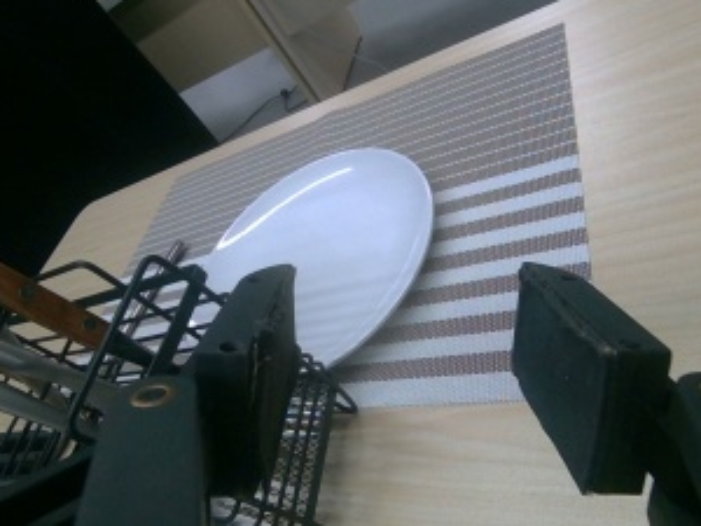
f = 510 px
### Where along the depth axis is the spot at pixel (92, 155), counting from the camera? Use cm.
About 152.5 centimeters

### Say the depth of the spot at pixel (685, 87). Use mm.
About 283 millimeters

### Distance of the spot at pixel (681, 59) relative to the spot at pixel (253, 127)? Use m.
About 2.078 meters

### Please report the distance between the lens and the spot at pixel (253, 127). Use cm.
About 222.5 centimeters

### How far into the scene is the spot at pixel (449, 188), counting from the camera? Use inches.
About 13.4 inches

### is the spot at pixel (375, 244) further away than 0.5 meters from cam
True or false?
False

